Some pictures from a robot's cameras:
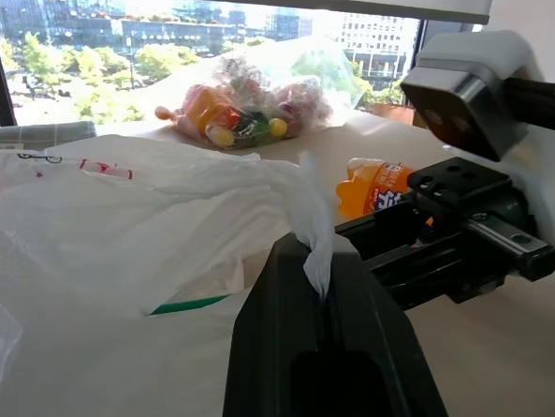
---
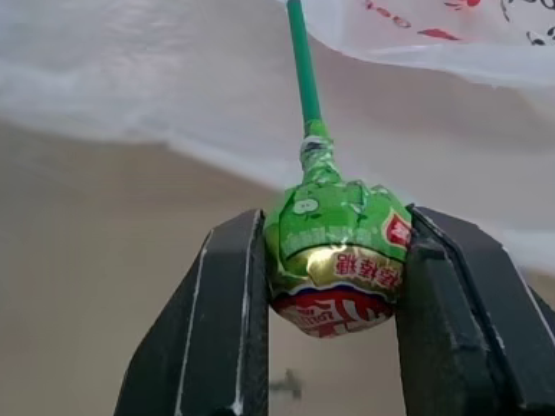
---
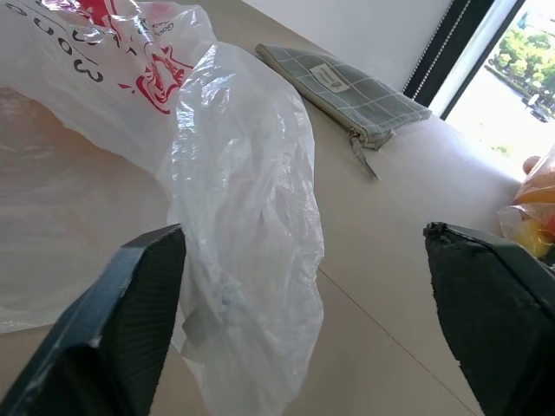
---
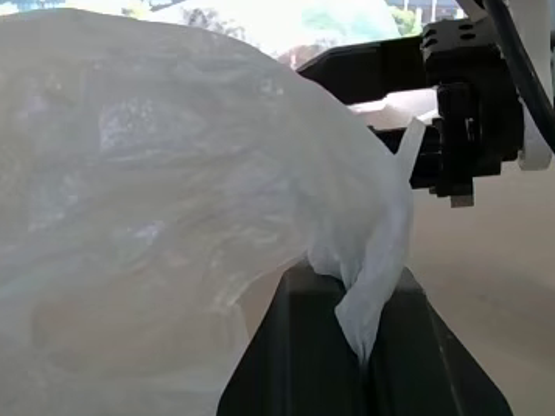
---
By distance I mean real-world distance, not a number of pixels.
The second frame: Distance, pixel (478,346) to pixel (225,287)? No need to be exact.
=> 3cm
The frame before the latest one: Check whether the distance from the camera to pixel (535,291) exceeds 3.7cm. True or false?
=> True
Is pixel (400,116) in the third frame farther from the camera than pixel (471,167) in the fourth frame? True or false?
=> True
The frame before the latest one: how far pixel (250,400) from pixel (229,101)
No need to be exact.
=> 12cm
